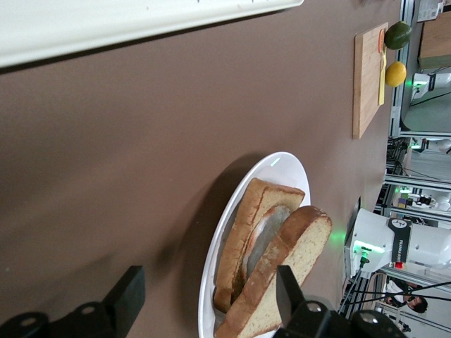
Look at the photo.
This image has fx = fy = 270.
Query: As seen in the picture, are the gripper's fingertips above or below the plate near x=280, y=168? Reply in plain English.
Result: In the picture, the gripper's fingertips are below the plate near x=280, y=168.
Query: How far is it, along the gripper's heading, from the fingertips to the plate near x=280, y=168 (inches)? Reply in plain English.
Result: The axial distance from the jaws to the plate near x=280, y=168 is 5.1 in.
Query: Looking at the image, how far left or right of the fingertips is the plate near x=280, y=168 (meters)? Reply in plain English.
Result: Lining my fingers up with the plate near x=280, y=168 takes a sideways move of 0.066 m to the right.
